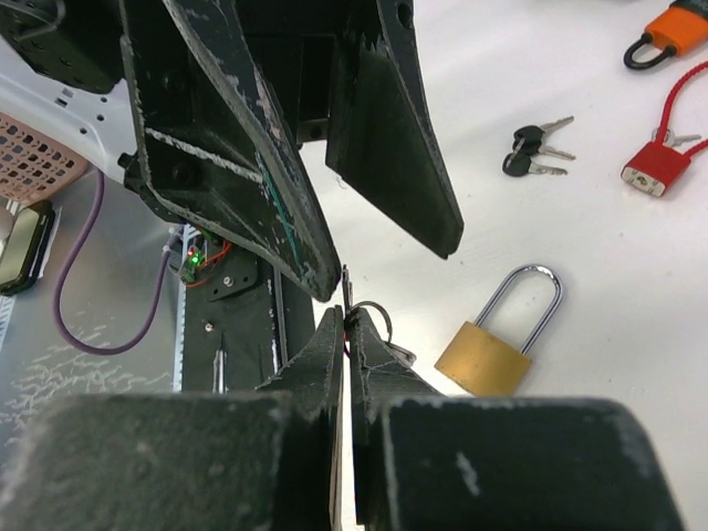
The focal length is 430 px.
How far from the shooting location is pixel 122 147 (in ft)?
1.24

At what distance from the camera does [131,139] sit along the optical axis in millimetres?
382

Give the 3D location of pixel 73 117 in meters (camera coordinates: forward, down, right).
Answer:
(0.359, -0.125, -0.236)

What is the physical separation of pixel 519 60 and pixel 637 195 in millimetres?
198

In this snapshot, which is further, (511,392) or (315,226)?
(511,392)

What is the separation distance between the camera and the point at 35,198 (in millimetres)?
726

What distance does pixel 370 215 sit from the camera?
439mm

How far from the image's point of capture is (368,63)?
14.7cm

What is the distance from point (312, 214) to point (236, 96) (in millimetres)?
35

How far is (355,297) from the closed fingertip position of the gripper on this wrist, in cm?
25.6

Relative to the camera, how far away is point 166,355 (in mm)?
474

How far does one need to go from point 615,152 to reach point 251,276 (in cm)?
35.7

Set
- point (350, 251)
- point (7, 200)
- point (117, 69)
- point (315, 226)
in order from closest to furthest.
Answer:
point (315, 226)
point (117, 69)
point (350, 251)
point (7, 200)

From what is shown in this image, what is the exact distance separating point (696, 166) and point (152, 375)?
54.0cm

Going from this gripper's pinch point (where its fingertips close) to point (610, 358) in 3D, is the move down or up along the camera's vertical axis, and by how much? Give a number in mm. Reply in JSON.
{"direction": "down", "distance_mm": 47}

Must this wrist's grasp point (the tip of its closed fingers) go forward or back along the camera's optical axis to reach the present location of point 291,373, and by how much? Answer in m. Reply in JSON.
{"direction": "back", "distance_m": 0.061}

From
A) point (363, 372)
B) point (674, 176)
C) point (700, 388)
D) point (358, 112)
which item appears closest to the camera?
point (363, 372)

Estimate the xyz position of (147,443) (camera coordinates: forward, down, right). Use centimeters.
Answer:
(3.2, 1.3, -1.6)

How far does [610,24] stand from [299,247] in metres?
0.46

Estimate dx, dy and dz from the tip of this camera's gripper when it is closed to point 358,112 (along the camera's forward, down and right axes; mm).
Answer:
(9, -74, 4)

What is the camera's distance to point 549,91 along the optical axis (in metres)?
0.41

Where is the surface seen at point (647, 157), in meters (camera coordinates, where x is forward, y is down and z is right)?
(0.322, -0.082, 0.221)

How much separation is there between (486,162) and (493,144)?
0.02m

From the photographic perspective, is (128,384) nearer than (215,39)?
No

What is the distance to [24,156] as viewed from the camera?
66.9 cm

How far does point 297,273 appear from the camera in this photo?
120 millimetres

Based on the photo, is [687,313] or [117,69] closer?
[117,69]
